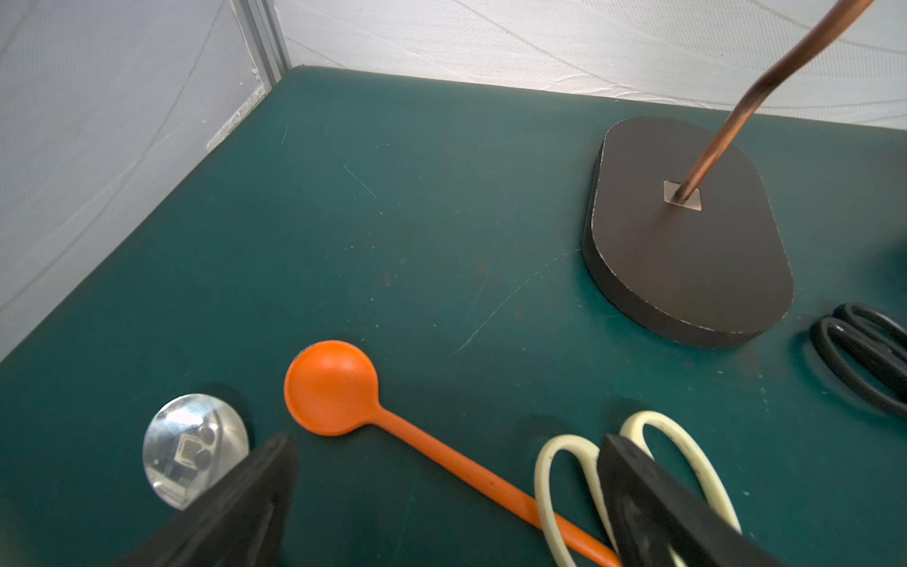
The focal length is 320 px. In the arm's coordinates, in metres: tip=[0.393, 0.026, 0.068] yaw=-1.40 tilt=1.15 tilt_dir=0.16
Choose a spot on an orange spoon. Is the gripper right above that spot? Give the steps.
Orange spoon: pixel (332, 376)
Where the gripper would land: (445, 486)
Gap right in the image: about -0.056 m
Gap up in the image: about 0.041 m
Image right, in the arm's axes = (cos(yaw), sin(yaw)) = (cos(-1.40), sin(-1.40)) = (0.170, -0.985)
Image up, in the arm's axes = (-sin(yaw), cos(yaw)) = (0.985, 0.170)
Move = gap right * image right + gap up * image up = -0.056 * (0.170, -0.985) + 0.041 * (0.985, 0.170) = (0.031, 0.062) m
New position = tip + move = (0.393, 0.026) + (0.031, 0.062) = (0.424, 0.088) m
Distance to move = sqrt(0.031^2 + 0.062^2) = 0.069 m
Lined up (within 0.02 m)? 0.069 >= 0.02, so no
